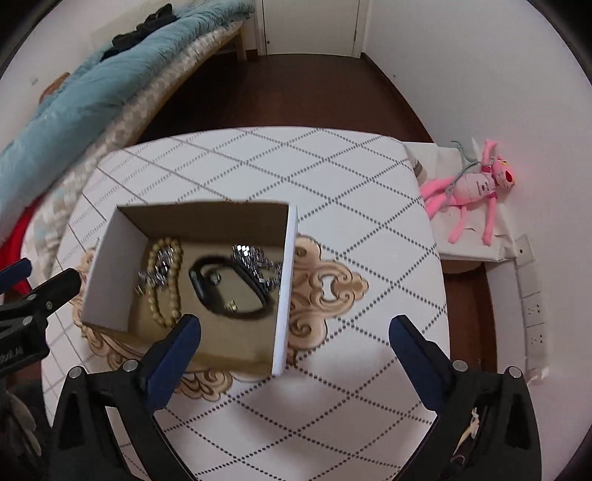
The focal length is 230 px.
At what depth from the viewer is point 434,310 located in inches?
7.86

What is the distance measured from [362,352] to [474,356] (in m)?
0.721

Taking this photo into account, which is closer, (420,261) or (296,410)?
(296,410)

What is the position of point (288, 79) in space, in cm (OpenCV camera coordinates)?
(-4.2, -115.7, 121.9)

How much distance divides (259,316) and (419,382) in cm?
15.2

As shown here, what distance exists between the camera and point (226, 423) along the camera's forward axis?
159mm

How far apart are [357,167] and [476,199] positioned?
52.9 centimetres

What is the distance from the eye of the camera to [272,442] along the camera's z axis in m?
0.152

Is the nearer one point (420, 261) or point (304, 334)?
point (304, 334)

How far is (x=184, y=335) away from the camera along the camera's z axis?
0.089 meters

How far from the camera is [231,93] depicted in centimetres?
115.4

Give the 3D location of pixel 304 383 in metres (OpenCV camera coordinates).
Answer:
(0.009, 0.116, 0.177)

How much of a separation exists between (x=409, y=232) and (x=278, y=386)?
0.210 m

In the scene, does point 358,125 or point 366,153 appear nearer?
point 366,153

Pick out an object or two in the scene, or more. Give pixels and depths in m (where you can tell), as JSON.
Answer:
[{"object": "pink plush toy", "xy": [473, 189], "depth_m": 0.499}, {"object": "beige bead bracelet", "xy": [157, 296]}, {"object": "silver link bracelet", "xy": [255, 259]}, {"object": "black band", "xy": [222, 292]}, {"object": "open white cardboard box", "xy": [285, 296], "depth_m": 0.137}, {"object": "table", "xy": [351, 229], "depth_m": 0.237}]

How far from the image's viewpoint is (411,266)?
220mm

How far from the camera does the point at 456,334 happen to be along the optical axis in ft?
1.917

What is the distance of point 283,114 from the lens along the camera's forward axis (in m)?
1.029
